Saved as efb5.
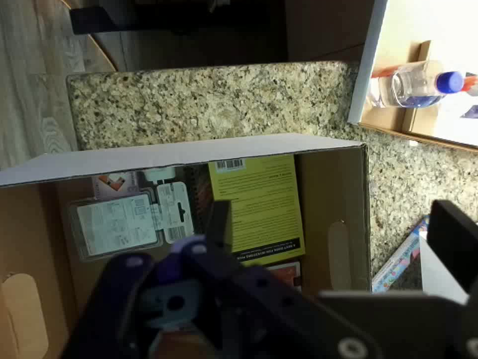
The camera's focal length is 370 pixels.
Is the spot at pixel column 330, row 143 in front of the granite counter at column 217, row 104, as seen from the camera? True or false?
true
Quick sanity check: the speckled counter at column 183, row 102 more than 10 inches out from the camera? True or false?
true
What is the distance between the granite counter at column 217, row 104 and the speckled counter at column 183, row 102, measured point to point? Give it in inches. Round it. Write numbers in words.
two inches
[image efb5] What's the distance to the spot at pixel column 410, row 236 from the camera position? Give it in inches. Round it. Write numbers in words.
twenty-eight inches
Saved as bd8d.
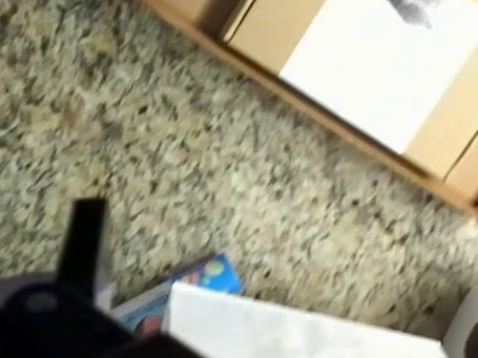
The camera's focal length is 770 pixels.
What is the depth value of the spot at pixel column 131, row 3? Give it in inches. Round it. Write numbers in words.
twenty-three inches
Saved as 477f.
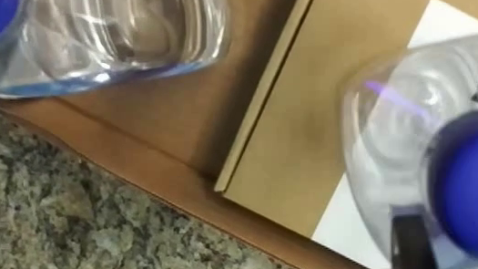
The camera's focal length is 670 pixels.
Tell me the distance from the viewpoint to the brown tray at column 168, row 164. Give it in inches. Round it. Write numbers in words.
fourteen inches
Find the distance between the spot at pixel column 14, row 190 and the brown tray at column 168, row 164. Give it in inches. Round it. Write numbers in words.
four inches
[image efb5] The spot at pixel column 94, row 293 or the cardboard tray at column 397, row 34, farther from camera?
the cardboard tray at column 397, row 34
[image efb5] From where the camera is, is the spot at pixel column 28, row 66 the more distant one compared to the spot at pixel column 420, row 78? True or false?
true
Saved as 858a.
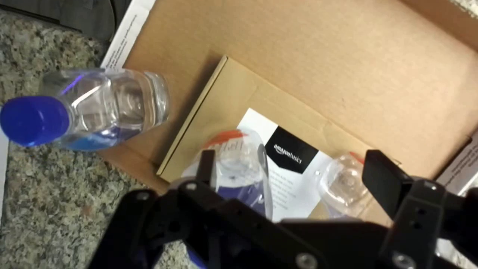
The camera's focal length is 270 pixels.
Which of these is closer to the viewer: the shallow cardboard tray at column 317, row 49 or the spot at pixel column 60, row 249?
the shallow cardboard tray at column 317, row 49
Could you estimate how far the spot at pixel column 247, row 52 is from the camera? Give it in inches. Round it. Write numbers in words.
thirteen inches
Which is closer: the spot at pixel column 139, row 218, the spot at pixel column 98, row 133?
the spot at pixel column 139, row 218
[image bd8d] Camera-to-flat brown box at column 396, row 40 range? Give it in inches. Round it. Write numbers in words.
twenty-four inches
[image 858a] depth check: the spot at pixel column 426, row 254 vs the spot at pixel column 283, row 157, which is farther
the spot at pixel column 283, row 157
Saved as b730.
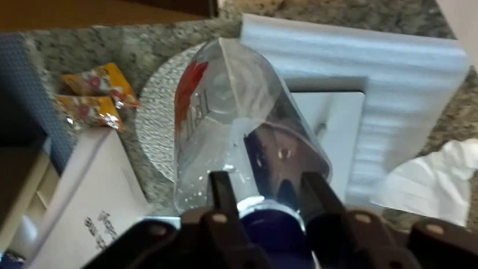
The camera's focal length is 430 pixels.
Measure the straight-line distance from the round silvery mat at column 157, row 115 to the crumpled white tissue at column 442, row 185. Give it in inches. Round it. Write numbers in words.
twenty inches
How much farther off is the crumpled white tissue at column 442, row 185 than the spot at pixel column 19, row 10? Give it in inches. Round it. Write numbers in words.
eleven inches
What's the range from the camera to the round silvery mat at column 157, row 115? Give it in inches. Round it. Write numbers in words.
twenty-nine inches
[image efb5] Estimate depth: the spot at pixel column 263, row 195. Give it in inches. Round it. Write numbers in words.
twenty-four inches
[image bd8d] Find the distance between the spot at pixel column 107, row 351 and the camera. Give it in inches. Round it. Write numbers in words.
four inches
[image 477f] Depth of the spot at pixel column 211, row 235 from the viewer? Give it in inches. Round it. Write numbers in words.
fifteen inches
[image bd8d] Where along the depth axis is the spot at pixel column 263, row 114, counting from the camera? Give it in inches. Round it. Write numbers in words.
twenty-five inches
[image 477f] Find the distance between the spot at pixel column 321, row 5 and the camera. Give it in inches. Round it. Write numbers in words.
twelve inches
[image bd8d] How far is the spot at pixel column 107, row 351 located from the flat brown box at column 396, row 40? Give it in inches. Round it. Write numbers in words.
twenty-two inches
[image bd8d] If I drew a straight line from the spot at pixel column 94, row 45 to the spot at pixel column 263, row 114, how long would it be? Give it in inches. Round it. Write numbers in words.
six inches
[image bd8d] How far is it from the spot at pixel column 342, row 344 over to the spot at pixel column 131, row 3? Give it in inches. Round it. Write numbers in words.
twelve inches
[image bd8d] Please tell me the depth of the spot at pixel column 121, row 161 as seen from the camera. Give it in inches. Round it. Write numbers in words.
twenty-five inches
